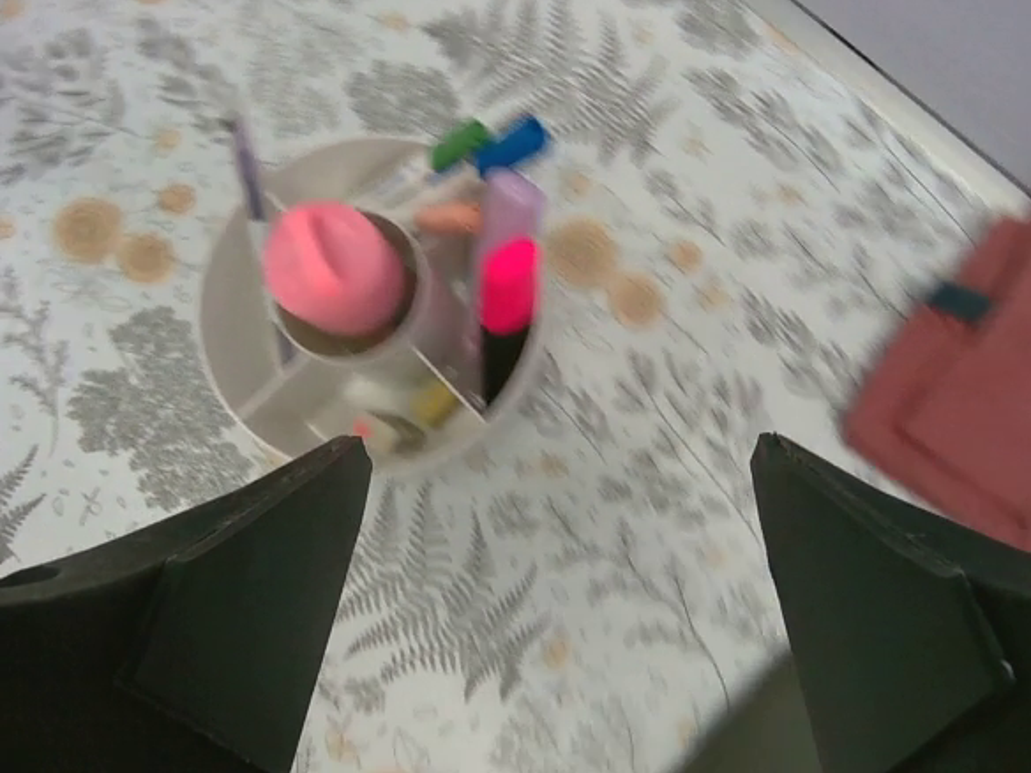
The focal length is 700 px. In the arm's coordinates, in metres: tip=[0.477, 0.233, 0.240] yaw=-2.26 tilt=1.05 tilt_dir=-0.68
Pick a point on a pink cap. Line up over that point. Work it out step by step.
Pink cap: at (331, 269)
Going straight down, the gripper lands at: (574, 471)
Error right in the picture ~ -0.077 m
Error up in the picture ~ 0.061 m
Picture right, in the arm's axes = (cos(yaw), sin(yaw)) = (cos(-2.26), sin(-2.26)) = (-0.636, -0.772)
Picture up, in the arm's axes = (-sin(yaw), cos(yaw)) = (0.772, -0.636)
Move = error right * picture right + error up * picture up = -0.077 * (-0.636, -0.772) + 0.061 * (0.772, -0.636) = (0.096, 0.021) m
Target = tip + move = (0.477, 0.233) + (0.096, 0.021) = (0.573, 0.254) m
Length of the move = sqrt(0.096**2 + 0.021**2) = 0.098 m
Lined up to begin with (within 0.02 m)? 0.098 >= 0.02, so no
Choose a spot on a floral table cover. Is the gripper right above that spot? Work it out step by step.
Floral table cover: at (747, 228)
Going straight down, the gripper lands at: (574, 471)
Error right in the picture ~ 0.098 m
Error up in the picture ~ 0.135 m
Picture right, in the arm's axes = (cos(yaw), sin(yaw)) = (cos(-2.26), sin(-2.26)) = (-0.636, -0.772)
Picture up, in the arm's axes = (-sin(yaw), cos(yaw)) = (0.772, -0.636)
Move = error right * picture right + error up * picture up = 0.098 * (-0.636, -0.772) + 0.135 * (0.772, -0.636) = (0.042, -0.162) m
Target = tip + move = (0.477, 0.233) + (0.042, -0.162) = (0.519, 0.071) m
Length of the move = sqrt(0.042**2 + (-0.162)**2) = 0.167 m
Lined up (within 0.02 m)? 0.167 >= 0.02, so no
